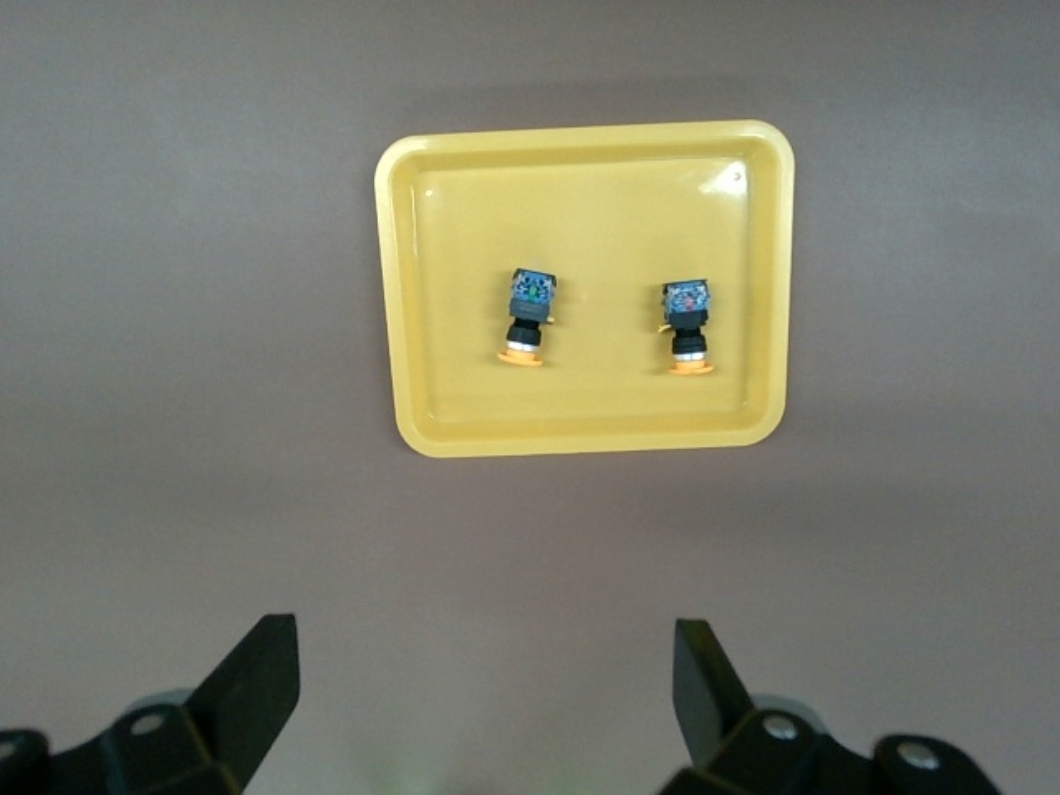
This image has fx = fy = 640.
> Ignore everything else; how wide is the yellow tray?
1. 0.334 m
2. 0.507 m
1. 0.334 m
